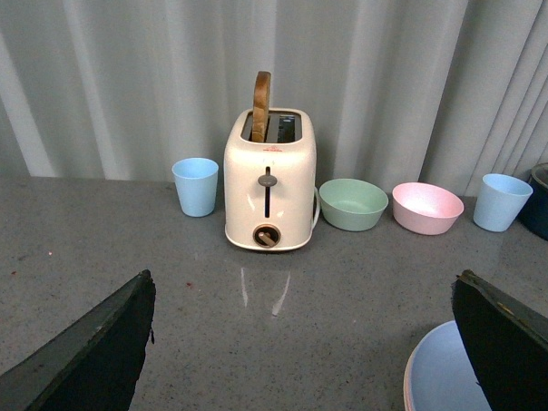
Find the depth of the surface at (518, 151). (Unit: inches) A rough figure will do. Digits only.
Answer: 27
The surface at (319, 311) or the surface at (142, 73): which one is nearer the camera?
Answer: surface at (319, 311)
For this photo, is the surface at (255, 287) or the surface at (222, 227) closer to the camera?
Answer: surface at (255, 287)
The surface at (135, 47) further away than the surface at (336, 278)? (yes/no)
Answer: yes
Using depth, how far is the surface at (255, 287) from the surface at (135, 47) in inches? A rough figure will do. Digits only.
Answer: 18
